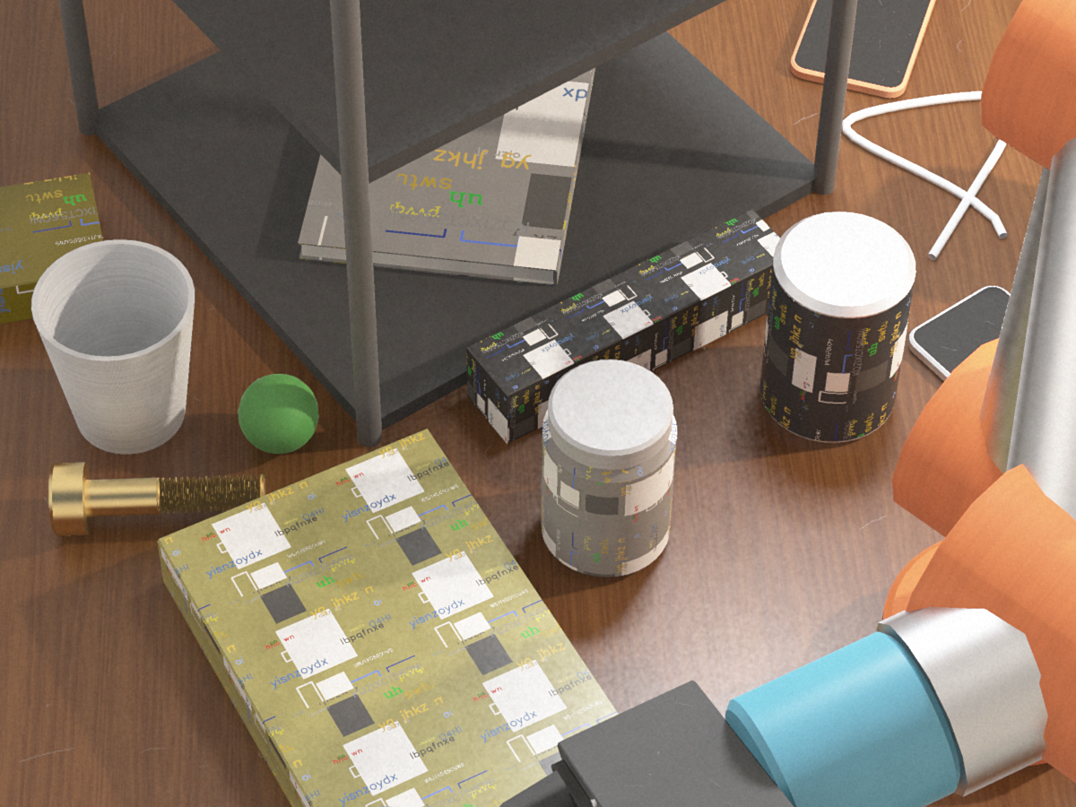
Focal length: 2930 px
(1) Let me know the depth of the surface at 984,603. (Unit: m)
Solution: 1.11
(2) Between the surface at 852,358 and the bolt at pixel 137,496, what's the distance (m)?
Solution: 0.38
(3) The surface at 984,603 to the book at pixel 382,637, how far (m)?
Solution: 0.42
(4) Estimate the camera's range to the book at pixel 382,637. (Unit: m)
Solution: 1.45
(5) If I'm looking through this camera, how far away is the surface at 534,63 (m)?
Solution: 1.47
